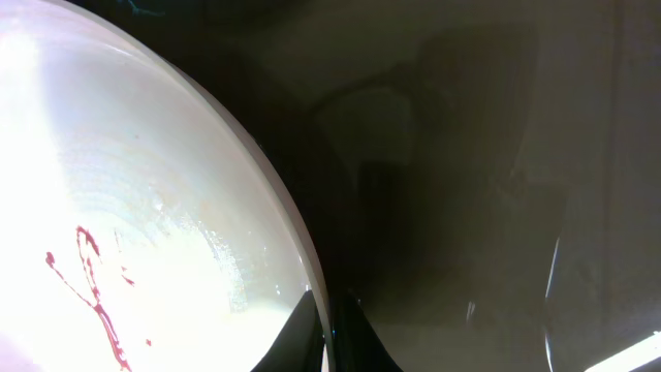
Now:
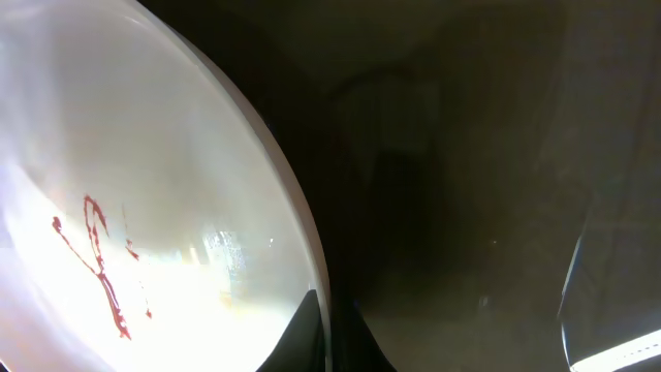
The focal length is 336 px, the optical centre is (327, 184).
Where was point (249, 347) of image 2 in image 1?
out of view
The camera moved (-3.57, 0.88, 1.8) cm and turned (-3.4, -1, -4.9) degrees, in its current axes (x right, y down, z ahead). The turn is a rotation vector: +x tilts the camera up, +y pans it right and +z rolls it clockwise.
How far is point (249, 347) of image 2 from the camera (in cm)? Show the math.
In image 1: out of view, so can't triangulate
Depth ~ 12.2 cm
